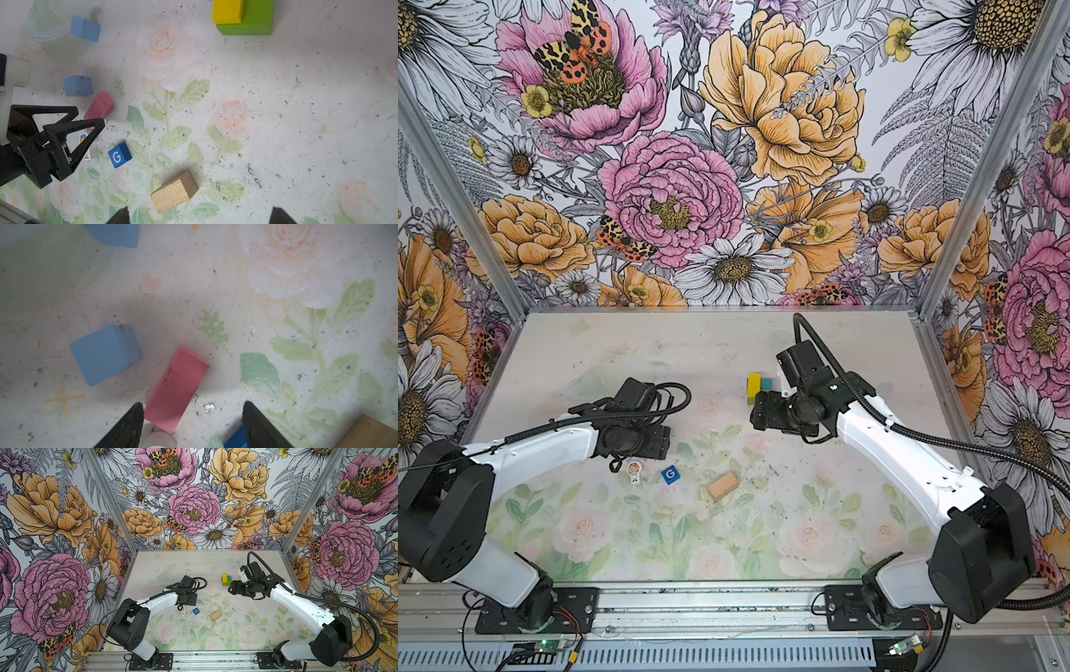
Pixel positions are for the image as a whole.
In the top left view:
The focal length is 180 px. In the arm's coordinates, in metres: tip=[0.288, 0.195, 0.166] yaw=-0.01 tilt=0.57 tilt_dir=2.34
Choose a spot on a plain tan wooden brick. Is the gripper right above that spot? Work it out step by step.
Plain tan wooden brick: pixel (174, 191)
Where the gripper would land: (247, 147)
Offset right in the image: about -0.092 m
Offset up in the image: about -0.060 m
Image right, in the arm's axes = (cos(yaw), sin(yaw)) = (cos(-0.01), sin(-0.01)) = (1.000, -0.010)
Image up, in the arm's axes = (-sin(yaw), cos(yaw)) = (0.010, 1.000)
Move = offset right * image right + offset up * image up = -0.092 * (1.000, -0.010) + (-0.060) * (0.010, 1.000) = (-0.093, -0.059) m
New position = tip + move = (0.288, 0.195) + (-0.093, -0.059) = (0.195, 0.136) m
Length of the move = sqrt((-0.093)^2 + (-0.059)^2) = 0.110 m
Lined up (within 0.02 m)? 0.110 >= 0.02, so no
